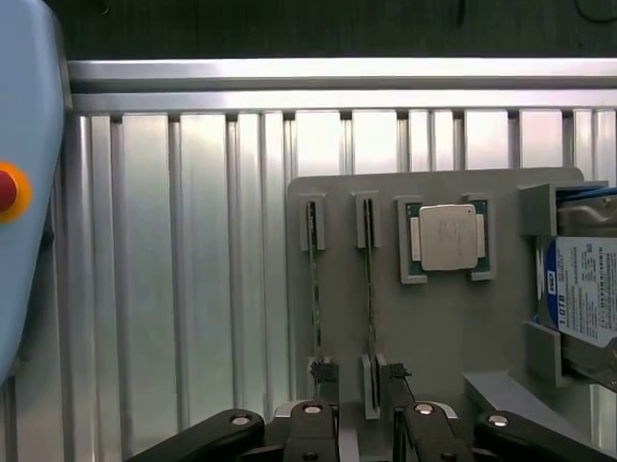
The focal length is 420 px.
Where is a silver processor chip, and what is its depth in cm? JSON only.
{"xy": [446, 225], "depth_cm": 27.8}
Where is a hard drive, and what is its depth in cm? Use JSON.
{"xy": [614, 266], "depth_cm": 21.0}
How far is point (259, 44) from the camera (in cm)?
112.6
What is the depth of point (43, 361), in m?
0.290
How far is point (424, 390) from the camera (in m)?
0.293
